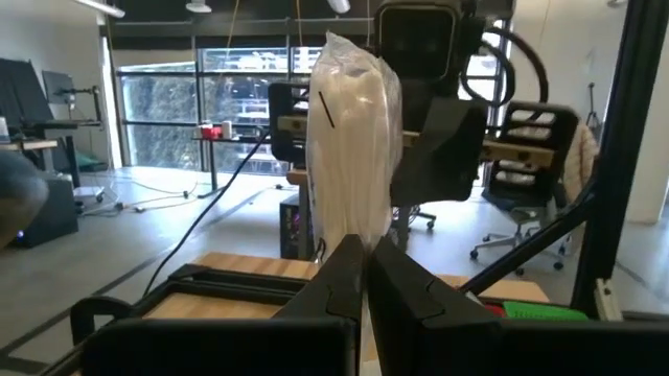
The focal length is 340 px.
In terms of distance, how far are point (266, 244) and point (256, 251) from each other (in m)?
0.136

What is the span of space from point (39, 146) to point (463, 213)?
4.300m

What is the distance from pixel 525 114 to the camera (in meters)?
0.197

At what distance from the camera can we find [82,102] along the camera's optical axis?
12.331 feet

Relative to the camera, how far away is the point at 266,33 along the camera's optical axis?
170.25 inches

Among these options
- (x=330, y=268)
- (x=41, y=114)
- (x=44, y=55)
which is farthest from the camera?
(x=44, y=55)

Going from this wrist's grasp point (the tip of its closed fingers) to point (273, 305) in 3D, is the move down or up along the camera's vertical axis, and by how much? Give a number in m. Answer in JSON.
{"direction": "down", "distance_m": 0.188}

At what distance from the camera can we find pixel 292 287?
0.657 metres

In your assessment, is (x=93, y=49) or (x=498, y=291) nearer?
(x=498, y=291)

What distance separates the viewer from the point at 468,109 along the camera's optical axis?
17.9cm

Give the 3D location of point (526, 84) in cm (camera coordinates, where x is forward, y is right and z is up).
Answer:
(357.3, 201.6, 114.2)

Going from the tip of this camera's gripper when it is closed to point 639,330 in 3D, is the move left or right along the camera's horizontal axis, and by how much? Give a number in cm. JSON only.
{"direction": "right", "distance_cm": 2.1}

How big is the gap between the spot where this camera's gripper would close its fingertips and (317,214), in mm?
20

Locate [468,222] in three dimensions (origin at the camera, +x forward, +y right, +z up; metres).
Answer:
(3.484, 1.362, -0.326)

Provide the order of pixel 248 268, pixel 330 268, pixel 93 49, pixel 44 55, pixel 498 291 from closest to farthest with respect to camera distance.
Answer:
pixel 330 268 < pixel 498 291 < pixel 248 268 < pixel 44 55 < pixel 93 49

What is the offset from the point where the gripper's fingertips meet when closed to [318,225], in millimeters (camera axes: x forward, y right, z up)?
(4, -16, 8)

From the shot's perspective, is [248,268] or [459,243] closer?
[248,268]

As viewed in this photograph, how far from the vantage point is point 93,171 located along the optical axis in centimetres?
468.4

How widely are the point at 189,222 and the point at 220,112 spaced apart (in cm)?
190.7

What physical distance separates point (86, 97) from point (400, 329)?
4.798 meters

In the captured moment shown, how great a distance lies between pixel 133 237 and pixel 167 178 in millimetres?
2049

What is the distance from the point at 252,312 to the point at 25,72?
14.259 feet

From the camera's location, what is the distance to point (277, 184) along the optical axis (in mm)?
4848

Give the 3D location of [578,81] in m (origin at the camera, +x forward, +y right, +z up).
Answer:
(3.568, 2.575, 1.166)

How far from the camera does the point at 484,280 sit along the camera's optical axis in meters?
0.546

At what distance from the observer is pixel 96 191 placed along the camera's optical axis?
398.6cm
